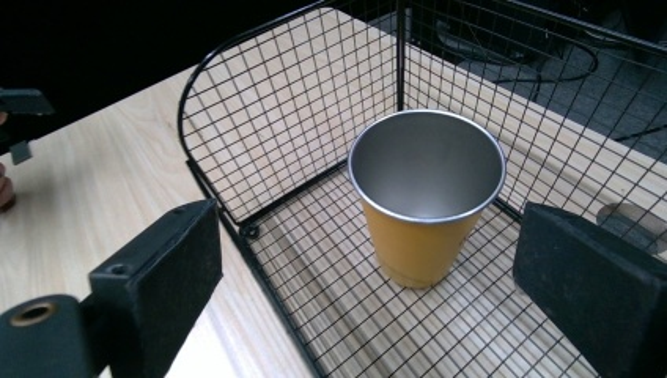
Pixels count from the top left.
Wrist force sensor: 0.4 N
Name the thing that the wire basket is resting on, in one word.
table

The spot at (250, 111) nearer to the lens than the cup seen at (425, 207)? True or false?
False.

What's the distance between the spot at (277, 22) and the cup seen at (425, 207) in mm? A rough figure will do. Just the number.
168

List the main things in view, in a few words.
cup, wire basket, wooden table, gripper fingers

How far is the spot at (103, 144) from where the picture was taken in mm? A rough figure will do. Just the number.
438

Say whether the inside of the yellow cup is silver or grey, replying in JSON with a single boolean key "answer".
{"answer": true}

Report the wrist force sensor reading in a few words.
0.4 N

